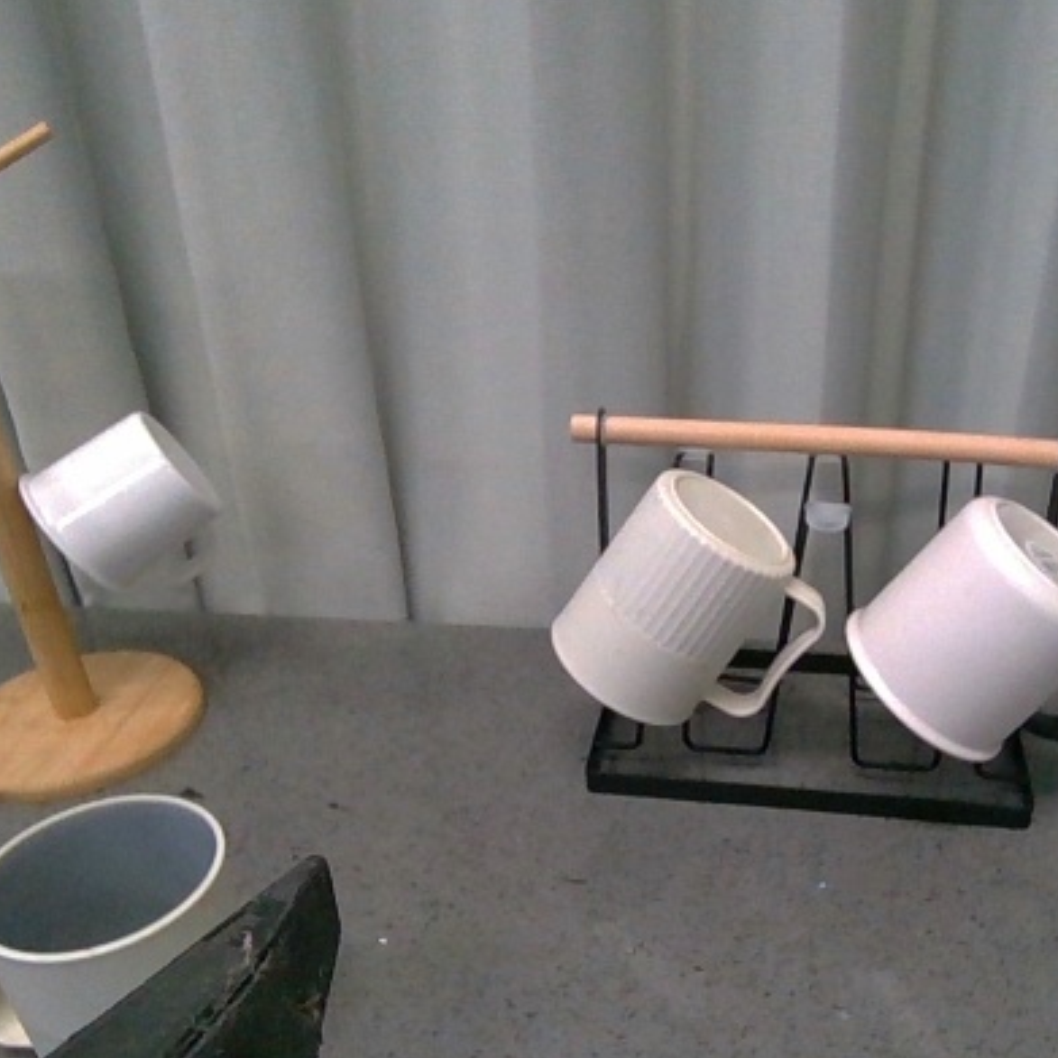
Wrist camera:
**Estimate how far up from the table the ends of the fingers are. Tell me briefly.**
The drop is 28.0 cm.

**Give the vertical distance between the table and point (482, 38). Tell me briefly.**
It's 34.0 cm up.

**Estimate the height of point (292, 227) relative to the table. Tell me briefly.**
It's 25.1 cm up.

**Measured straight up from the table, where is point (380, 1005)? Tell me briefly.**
Its height is 0.0 cm.

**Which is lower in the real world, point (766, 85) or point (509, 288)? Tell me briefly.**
It's point (509, 288).

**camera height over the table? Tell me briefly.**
It's 35.1 cm up.

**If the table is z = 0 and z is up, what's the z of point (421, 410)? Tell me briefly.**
Its height is 14.0 cm.

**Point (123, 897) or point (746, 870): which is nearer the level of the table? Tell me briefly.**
Point (746, 870) is lower.

